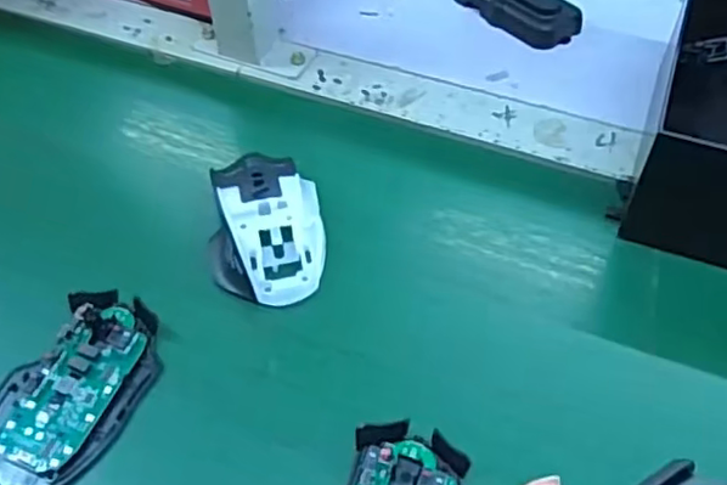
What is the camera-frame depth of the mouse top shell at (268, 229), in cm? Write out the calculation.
Edges: (268, 156), (268, 307)
Actual span across the view ≈ 9.5 cm
Span in pixels = 307 − 156 = 151 px
Focal length ≈ 740 px
Depth = focal length × actual span ÷ span in pixels = 740 × 9.5 ÷ 151 = 46.6 cm
